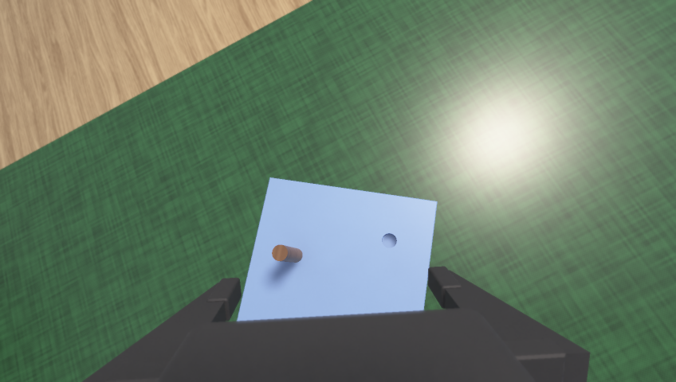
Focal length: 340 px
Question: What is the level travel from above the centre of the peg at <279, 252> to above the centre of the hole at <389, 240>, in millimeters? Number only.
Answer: 64

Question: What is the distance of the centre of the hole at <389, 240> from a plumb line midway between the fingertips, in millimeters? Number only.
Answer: 31

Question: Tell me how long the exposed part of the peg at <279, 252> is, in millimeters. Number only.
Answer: 34

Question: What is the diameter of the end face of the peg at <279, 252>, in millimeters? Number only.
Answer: 10

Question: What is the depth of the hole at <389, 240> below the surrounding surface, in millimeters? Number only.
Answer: 5

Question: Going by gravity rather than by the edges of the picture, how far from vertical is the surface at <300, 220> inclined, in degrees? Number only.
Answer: 90

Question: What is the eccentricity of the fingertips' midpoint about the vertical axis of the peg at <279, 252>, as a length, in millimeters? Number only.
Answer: 46

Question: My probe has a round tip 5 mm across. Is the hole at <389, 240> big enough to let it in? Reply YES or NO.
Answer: YES

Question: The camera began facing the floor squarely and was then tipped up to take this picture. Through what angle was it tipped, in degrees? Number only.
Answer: 16

